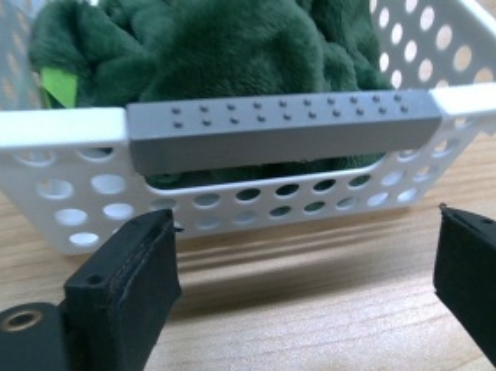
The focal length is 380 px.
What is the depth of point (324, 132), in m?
0.10
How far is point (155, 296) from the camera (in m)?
0.08
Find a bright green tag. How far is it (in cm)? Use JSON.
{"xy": [60, 83], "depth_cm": 15.2}
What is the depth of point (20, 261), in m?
0.14
